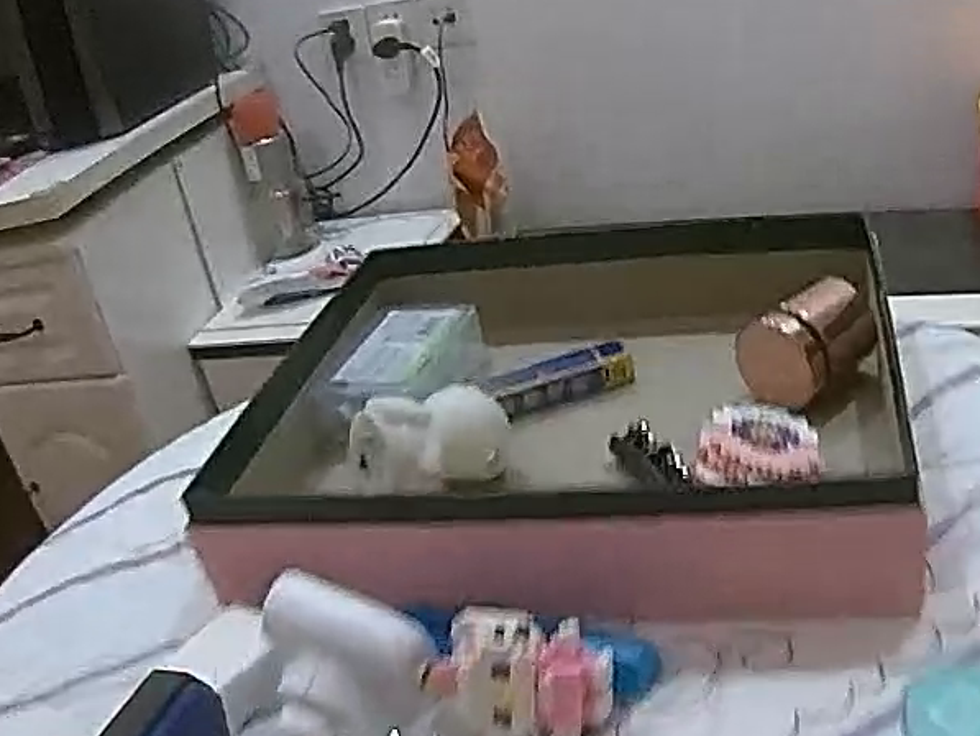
Toward the white rabbit: must the copper jar shift left or right in the frame? Answer: left
Fingers open to 5.3 inches. Is the copper jar narrow enough for them? Answer yes or no. Answer: yes
Would moving the pink-and-white striped knit left or right bring it to the horizontal centre of the image? Answer: left
which direction does the blue tube need to be dragged to reach the pink-and-white striped knit, right or left? Answer: right
Judging by the image, which way, down or up, should the pink-and-white striped knit go to reach the tray at (567,564)? Answer: down
Is the tray at (567,564) to the left or right of the copper jar in the image? Answer: left
Compared to the tray at (567,564), which way vertically is the copper jar in the image, down or up? Answer: up
